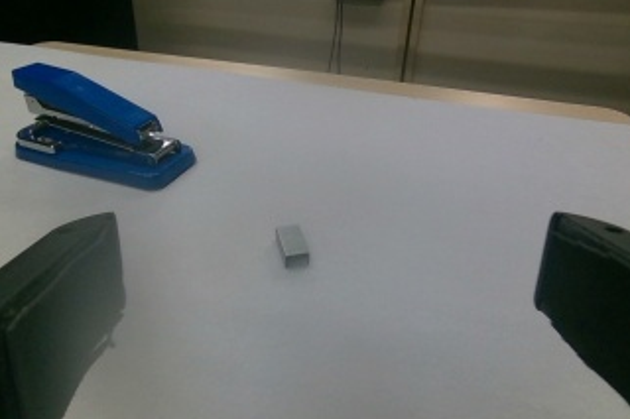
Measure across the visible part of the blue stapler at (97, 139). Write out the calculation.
Physical size ~ 5.7 cm
Edge pixels: (89, 174), (109, 92)
Size in pixels = sqrt((109 - 89)**2 + (174 - 92)**2) = 84 px
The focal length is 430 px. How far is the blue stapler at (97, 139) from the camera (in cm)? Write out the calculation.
Distance = focal length * physical size / size in pixels = 430 * 5.7 / 84 = 29.2 cm
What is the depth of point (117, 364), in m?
0.170
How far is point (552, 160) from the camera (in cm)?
30.4
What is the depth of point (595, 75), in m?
1.280
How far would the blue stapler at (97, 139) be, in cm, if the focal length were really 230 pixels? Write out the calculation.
Distance = focal length * physical size / size in pixels = 230 * 5.7 / 84 = 15.6 cm
